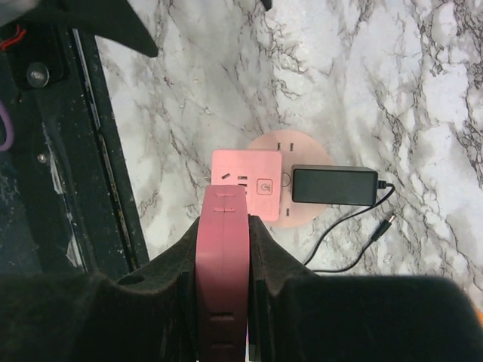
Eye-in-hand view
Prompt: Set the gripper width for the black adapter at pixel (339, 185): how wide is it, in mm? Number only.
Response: 32

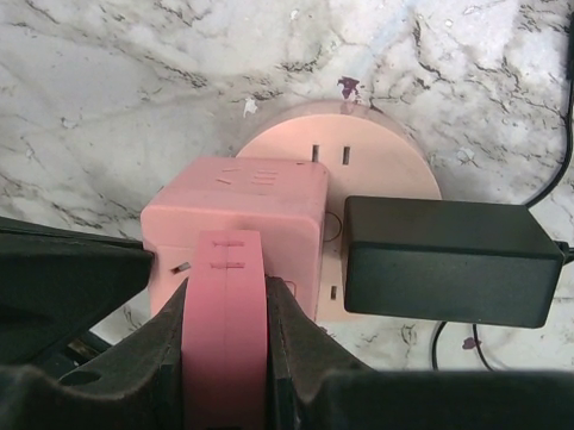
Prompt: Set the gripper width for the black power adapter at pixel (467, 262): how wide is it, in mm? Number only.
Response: 70

